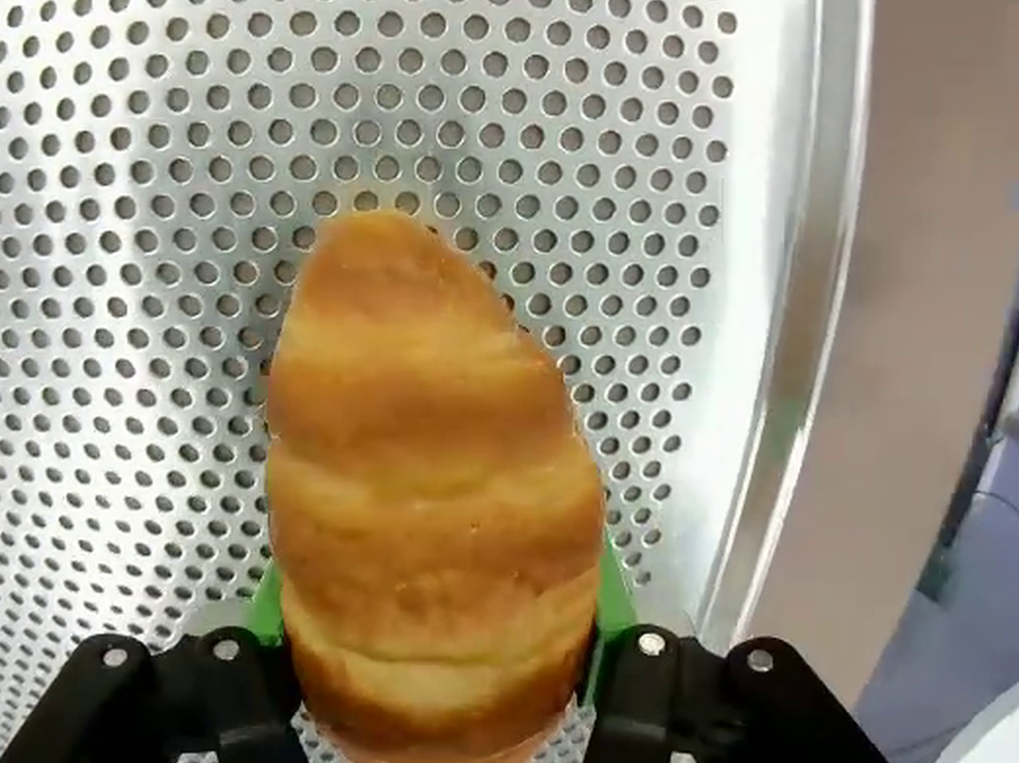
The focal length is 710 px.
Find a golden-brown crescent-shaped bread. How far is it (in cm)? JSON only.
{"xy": [433, 482], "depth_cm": 9.5}
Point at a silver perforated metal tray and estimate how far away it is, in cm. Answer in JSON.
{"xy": [102, 87], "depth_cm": 12.1}
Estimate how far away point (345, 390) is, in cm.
9.5
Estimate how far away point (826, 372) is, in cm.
16.2
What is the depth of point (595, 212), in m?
0.14
